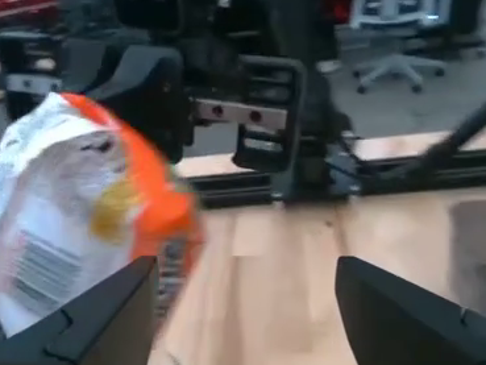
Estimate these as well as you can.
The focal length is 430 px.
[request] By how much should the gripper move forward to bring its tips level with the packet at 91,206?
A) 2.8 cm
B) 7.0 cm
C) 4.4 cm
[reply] A
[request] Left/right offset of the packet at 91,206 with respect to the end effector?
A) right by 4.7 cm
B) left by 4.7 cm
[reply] B
